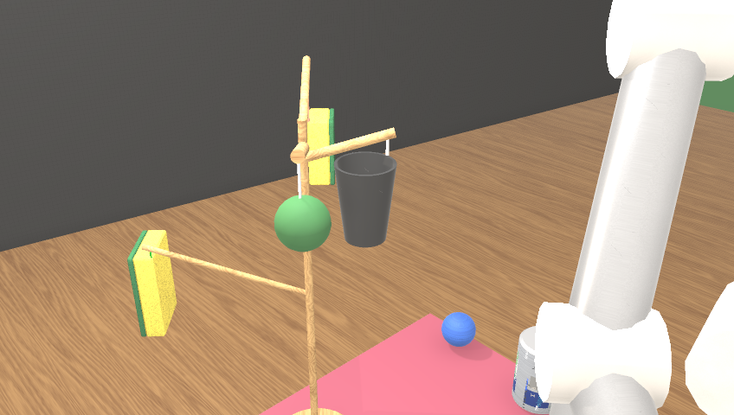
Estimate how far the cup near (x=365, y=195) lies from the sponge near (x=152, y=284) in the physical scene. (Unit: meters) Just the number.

0.29

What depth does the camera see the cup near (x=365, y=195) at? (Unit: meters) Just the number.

0.67

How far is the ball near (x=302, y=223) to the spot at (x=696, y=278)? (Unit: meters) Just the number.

2.42

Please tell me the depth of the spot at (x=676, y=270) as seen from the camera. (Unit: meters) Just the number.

2.65

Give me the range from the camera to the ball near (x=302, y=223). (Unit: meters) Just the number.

0.62

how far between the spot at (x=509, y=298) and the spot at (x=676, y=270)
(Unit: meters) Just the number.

0.75

